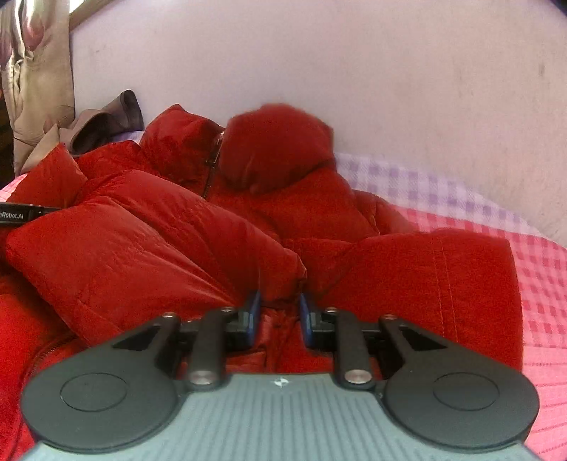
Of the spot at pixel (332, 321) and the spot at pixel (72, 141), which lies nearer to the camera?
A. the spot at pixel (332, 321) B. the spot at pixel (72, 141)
A
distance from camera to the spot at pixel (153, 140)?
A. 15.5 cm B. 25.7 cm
B
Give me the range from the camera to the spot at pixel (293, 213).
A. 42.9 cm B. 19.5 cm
B
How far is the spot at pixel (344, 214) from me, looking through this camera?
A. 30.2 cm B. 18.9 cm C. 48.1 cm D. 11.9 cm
B
